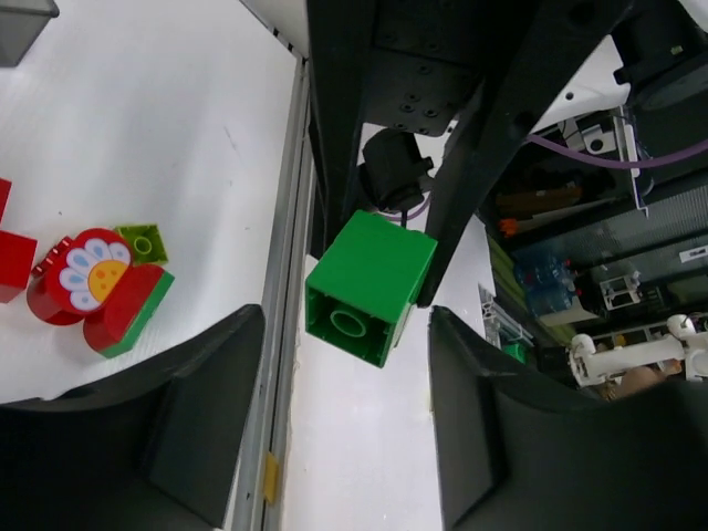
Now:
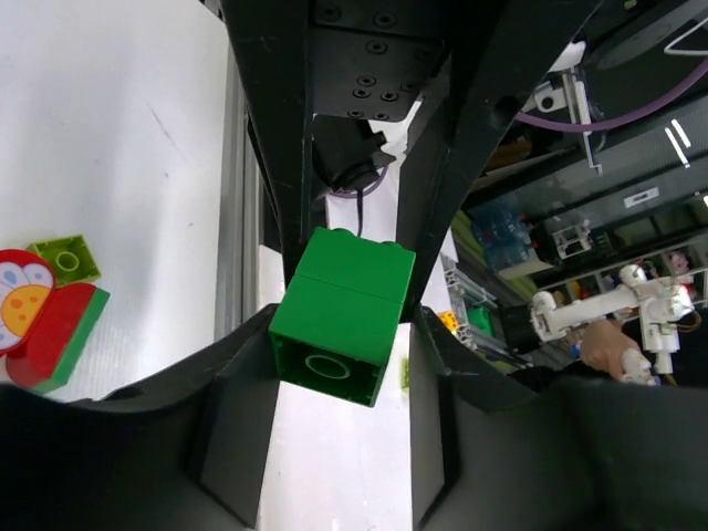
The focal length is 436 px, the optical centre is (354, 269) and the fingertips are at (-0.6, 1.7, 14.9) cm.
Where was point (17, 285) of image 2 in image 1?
[102, 259]
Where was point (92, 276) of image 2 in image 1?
[161, 260]
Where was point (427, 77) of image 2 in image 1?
[464, 99]
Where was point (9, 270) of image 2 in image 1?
[98, 245]
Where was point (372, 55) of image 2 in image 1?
[419, 75]
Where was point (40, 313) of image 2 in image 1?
[117, 285]
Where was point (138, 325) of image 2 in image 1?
[194, 310]
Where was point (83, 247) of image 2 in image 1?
[156, 235]
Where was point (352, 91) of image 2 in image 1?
[400, 105]
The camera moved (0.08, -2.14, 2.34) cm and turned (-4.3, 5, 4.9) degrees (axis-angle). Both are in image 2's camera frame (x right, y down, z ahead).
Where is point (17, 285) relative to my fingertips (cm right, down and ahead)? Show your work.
Same point in image 1: (102, 259)
Lens distortion: small
Without the rotation = (102, 259) rotated by (4.3, -5, -4.9) degrees = (46, 249)
Disparity in y = 249 - 285 = -36 px
Pixels from centre = 249 - 269 = -20 px
Depth = (focal length · move down - pixels from centre · move ahead) / disparity = (436 · (-2.14) - (-20) · 2.34) / (-36) = (-933.04 - (-46.8)) / (-36) = -886.24 / (-36) = 24.6 cm
Right of the camera ≈ -19.3 cm
Down from the camera ≈ 1.0 cm
From the fingertips = (right, down, depth) - fingertips = (-19.3, 1.0, 24.6) - (-0.6, 1.7, 14.9) = (-18.7, -0.7, 9.7) cm
Would closing now pinch that exact spot? no
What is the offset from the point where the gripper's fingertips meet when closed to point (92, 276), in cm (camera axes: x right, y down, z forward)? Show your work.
Same point in image 1: (161, 260)
Lens distortion: small
Without the rotation = (161, 260) rotated by (4.3, -5, -4.9) degrees = (111, 245)
Disparity in y = 245 - 276 = -31 px
Pixels from centre = 245 - 269 = -24 px
Depth = (focal length · move down - pixels from centre · move ahead) / disparity = (436 · (-2.14) - (-24) · 2.34) / (-31) = (-933.04 - (-56.16)) / (-31) = -876.88 / (-31) = 28.3 cm
Right of the camera ≈ -17.2 cm
Down from the camera ≈ 0.4 cm
From the fingertips = (right, down, depth) - fingertips = (-17.2, 0.4, 28.3) - (-0.6, 1.7, 14.9) = (-16.6, -1.3, 13.4) cm
Would closing now pinch that exact spot? no
